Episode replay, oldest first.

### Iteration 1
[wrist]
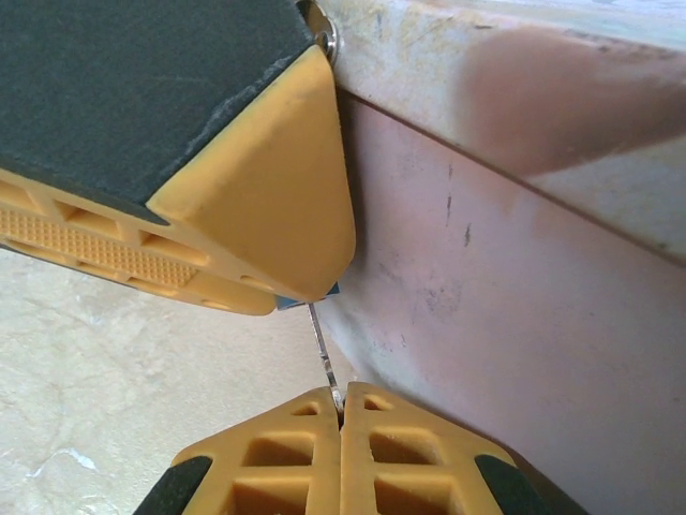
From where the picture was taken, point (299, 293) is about 0.079 metres away.
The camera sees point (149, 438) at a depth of 0.180 metres.

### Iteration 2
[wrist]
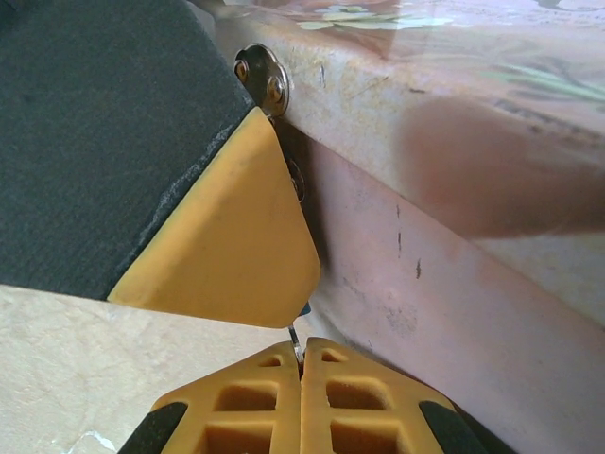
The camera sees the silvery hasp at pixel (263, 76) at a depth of 0.070 metres.
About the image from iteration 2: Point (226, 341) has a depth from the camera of 0.199 metres.
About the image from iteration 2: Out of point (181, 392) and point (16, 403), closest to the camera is point (181, 392).
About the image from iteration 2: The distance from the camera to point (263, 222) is 0.064 metres.
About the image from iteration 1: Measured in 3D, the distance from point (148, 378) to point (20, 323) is 0.086 metres.
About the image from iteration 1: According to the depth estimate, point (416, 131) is 0.059 metres from the camera.
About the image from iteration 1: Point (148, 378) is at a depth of 0.196 metres.
